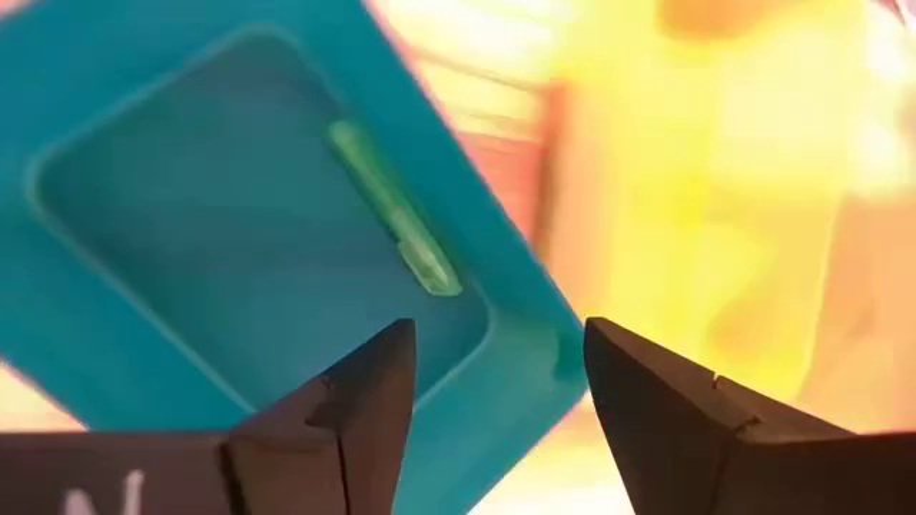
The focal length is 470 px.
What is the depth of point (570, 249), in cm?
22.5
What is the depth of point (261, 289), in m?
0.19
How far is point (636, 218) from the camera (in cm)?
25.6
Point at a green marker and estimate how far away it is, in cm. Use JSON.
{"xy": [418, 248], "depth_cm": 20.2}
